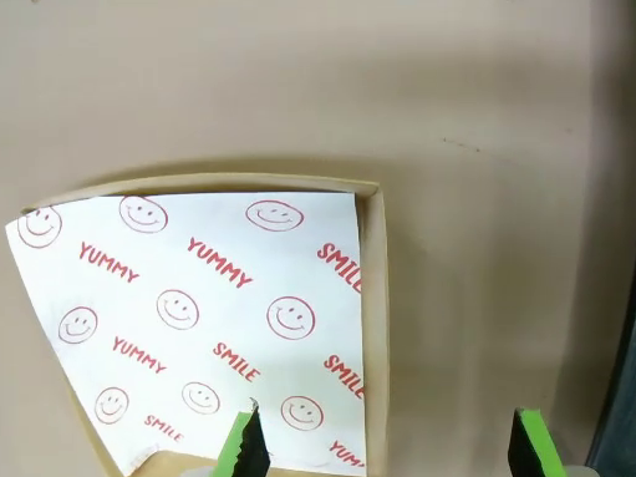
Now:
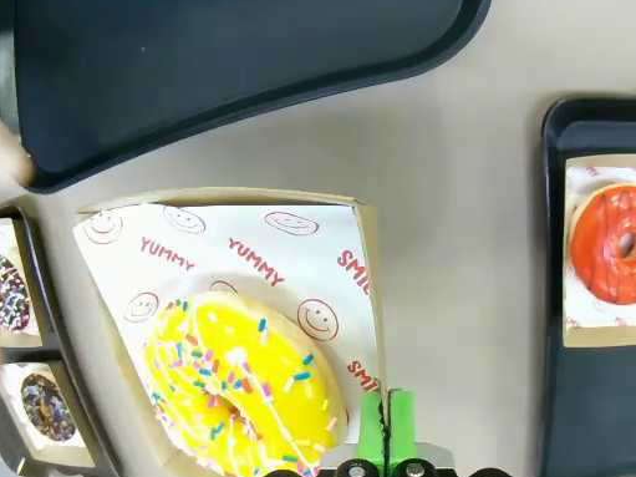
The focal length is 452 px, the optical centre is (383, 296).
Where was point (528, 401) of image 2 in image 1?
[587, 242]
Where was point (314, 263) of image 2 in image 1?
moved
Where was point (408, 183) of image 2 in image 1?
out of view
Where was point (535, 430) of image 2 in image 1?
[596, 333]
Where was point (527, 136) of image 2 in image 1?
out of view
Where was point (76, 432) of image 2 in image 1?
out of view
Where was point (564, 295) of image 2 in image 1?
out of view
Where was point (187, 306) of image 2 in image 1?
moved
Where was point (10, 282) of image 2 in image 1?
out of view
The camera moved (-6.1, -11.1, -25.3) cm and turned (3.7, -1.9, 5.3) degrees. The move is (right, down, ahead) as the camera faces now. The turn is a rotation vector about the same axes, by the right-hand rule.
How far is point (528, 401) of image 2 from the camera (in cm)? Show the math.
Same point in image 1: (587, 242)
Lens distortion: too large to triangulate
Depth by eye ≈ 39.2 cm
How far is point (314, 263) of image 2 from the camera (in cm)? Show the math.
Same point in image 1: it moved, so can't triangulate
Depth by eye ≈ 13.7 cm
